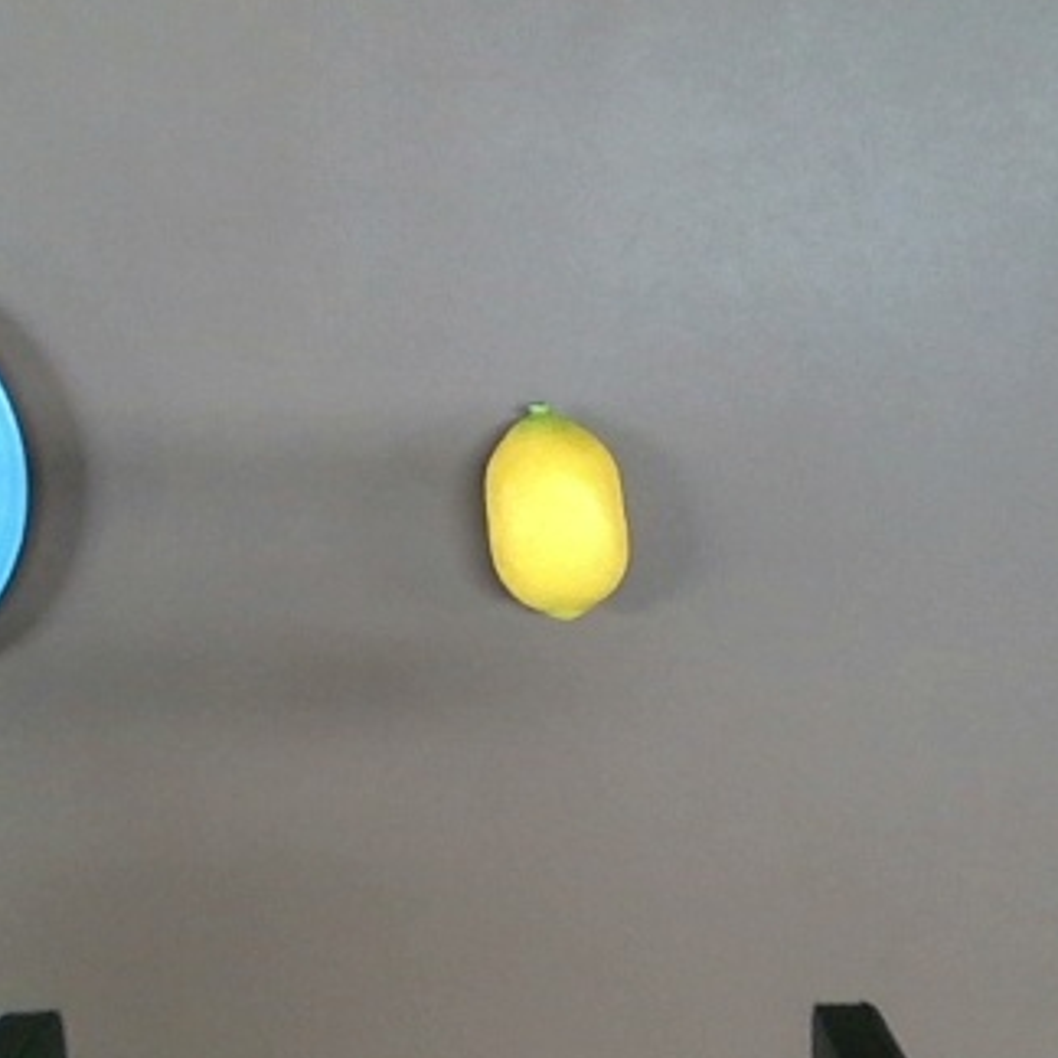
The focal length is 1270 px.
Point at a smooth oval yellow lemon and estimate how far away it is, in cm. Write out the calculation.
Pixel: (553, 478)
Edges: (540, 405), (570, 618)
Size in the image = √((570 − 540)² + (618 − 405)²) = 215 px
Physical size ≈ 9.2 cm
Distance = focal length × physical size ÷ size in the image = 1270 × 9.2 ÷ 215 = 54.3 cm
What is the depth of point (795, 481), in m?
0.569
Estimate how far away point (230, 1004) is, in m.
0.629
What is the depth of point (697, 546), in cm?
57.7
